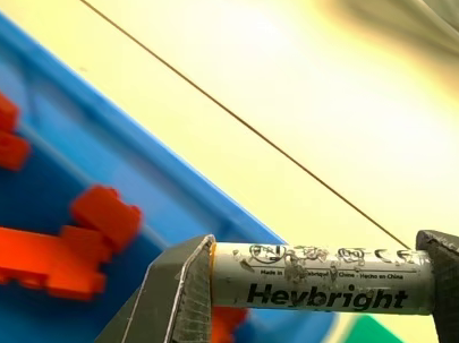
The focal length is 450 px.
the depth at the silver-grey battery? Roughly is fine. Reply in plain English. Answer: It's 9 cm away.
Estimate the actual length of the silver-grey battery. Roughly is fine. Reply in plain English. Answer: around 5 cm
